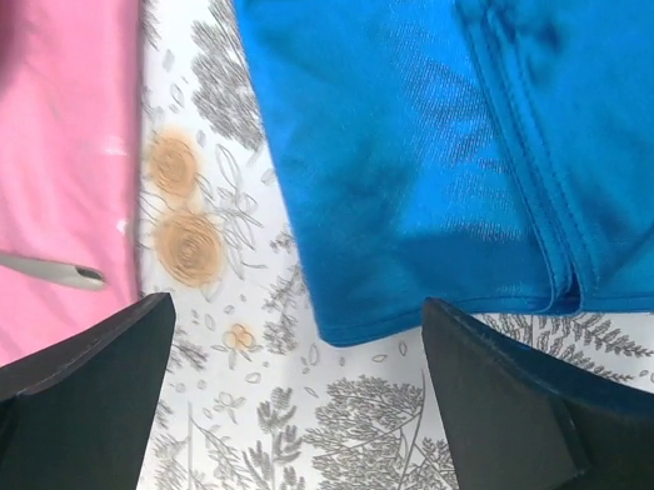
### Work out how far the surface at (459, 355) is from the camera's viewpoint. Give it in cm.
That's 11.9 centimetres.

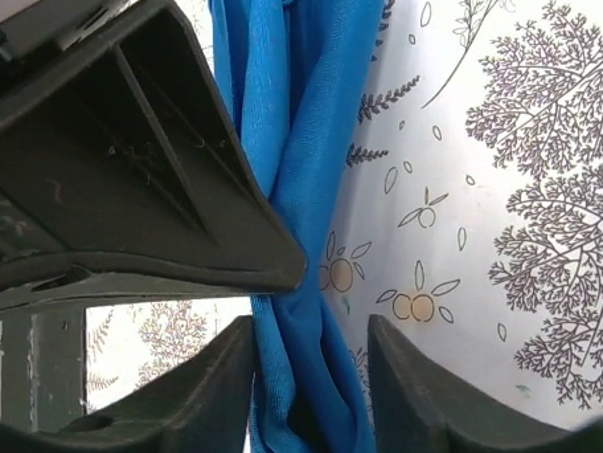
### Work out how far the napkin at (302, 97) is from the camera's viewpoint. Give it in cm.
That's 17.7 centimetres.

